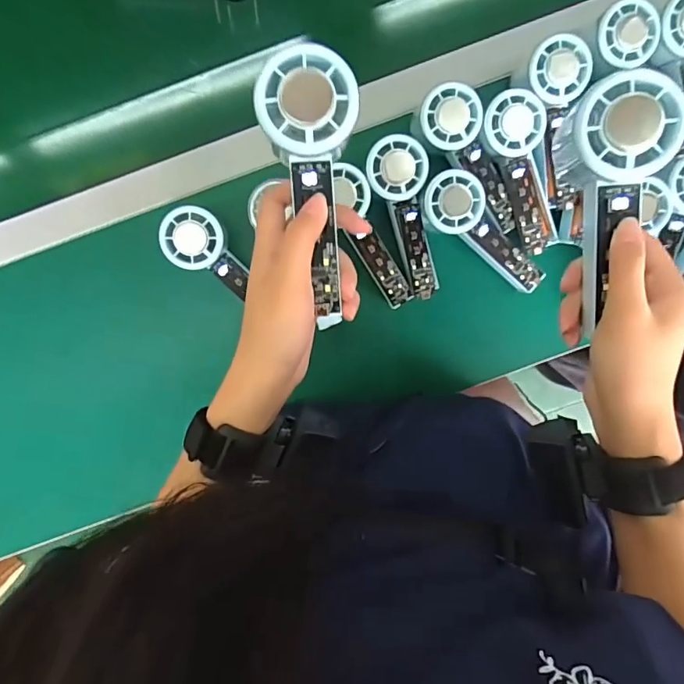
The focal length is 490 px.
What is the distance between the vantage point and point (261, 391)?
0.293m

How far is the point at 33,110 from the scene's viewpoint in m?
0.936

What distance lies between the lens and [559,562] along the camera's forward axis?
12.30 inches

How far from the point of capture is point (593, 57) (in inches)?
17.49

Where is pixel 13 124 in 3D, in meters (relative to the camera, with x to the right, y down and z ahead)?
(-0.629, -0.416, 0.937)

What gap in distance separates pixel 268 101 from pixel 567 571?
337 mm

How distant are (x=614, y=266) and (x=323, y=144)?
18.4 cm

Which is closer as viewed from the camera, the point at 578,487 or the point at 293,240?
the point at 293,240

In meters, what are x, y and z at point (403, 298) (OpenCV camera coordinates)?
(0.062, -0.044, 0.493)

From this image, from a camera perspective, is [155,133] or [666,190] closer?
[666,190]

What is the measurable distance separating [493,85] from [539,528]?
42.6cm

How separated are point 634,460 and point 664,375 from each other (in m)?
0.053

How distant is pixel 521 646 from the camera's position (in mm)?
196

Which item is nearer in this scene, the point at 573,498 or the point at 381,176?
the point at 573,498

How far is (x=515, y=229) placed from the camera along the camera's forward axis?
0.488 metres

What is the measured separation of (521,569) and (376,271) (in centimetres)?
29.1

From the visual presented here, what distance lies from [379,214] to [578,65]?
22.0 cm

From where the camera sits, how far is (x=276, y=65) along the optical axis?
0.272 m

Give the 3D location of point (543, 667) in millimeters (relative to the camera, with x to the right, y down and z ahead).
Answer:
(75, 122, 183)

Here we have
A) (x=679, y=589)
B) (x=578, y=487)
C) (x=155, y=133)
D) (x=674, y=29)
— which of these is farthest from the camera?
(x=155, y=133)

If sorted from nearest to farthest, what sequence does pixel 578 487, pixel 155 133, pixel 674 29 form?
pixel 578 487
pixel 674 29
pixel 155 133

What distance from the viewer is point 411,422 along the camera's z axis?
1.296 ft

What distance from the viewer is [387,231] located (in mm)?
507
